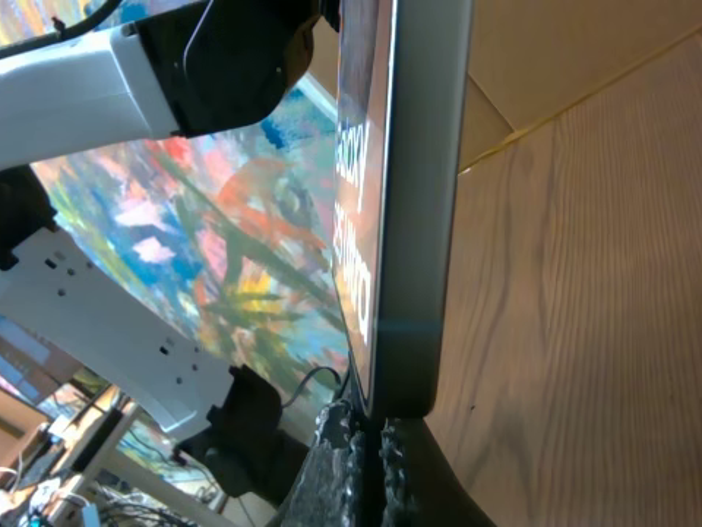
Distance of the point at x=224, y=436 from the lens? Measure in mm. 404 millimetres.
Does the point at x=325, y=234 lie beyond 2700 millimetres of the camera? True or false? False.
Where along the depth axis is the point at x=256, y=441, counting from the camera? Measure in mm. 421 millimetres.
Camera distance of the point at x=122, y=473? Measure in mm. 1303 millimetres.
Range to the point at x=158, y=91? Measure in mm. 234 millimetres.
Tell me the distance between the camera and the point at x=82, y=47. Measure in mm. 232 millimetres.
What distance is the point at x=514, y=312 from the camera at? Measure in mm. 473 millimetres.
